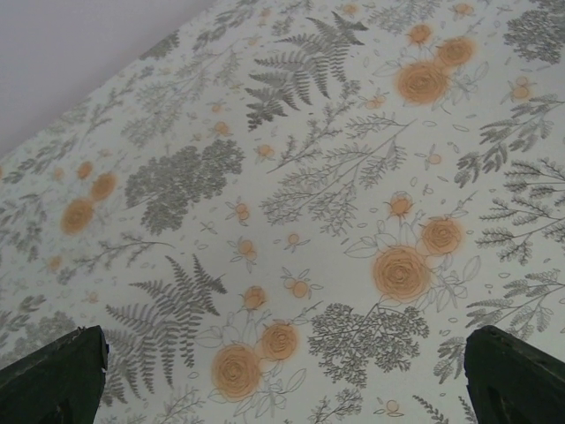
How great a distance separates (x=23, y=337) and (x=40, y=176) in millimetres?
181

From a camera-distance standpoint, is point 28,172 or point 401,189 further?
point 28,172

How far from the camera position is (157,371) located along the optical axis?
31.0cm

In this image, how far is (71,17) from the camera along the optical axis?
1.317 feet

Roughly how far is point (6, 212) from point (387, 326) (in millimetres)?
427

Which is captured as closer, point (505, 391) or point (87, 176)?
point (505, 391)

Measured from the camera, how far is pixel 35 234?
40.3 centimetres

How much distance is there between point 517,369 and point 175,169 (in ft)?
1.152

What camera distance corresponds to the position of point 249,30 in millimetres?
423

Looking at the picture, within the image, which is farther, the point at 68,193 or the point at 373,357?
the point at 68,193

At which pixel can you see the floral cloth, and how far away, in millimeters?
(326, 177), 331 millimeters

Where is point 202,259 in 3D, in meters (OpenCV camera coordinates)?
(-0.070, 0.041, 0.336)

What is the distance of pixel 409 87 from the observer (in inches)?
13.40

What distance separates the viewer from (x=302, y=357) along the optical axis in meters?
0.283

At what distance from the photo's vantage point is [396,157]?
1.049 ft

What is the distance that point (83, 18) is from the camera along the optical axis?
1.340 ft

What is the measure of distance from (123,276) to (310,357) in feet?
0.620

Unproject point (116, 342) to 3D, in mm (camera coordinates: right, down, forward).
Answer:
(-145, 114, 330)
